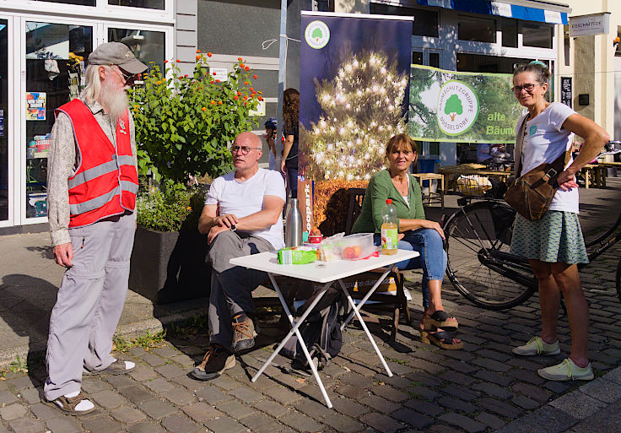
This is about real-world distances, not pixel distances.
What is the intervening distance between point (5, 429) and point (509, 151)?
13612 mm

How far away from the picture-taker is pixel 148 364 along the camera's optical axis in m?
4.32

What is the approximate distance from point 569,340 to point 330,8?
24.7 feet

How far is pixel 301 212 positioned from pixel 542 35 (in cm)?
1363

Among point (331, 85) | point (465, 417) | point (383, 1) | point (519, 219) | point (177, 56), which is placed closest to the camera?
point (465, 417)

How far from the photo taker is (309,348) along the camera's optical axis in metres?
4.28

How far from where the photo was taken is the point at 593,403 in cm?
370

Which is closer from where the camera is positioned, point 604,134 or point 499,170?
point 604,134

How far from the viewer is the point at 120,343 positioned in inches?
181

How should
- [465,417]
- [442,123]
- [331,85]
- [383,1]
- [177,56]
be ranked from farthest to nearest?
1. [383,1]
2. [177,56]
3. [442,123]
4. [331,85]
5. [465,417]

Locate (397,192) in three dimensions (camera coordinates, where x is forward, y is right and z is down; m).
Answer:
(5.11, 0.68, -0.18)

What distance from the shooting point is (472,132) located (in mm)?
7219

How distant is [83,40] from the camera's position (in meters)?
8.44

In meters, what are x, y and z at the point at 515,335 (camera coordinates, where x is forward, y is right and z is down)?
(4.92, 1.53, 0.89)

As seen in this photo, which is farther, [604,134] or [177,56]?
[177,56]

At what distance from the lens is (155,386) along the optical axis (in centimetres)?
396

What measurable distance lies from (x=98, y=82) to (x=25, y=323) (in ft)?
6.56

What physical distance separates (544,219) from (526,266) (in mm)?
1101

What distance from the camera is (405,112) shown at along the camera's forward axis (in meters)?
6.09

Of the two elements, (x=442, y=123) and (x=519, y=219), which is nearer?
(x=519, y=219)

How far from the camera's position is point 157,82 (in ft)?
19.1

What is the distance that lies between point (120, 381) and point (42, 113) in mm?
5245

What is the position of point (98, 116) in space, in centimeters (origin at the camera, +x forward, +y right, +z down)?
(380, -123, -58)
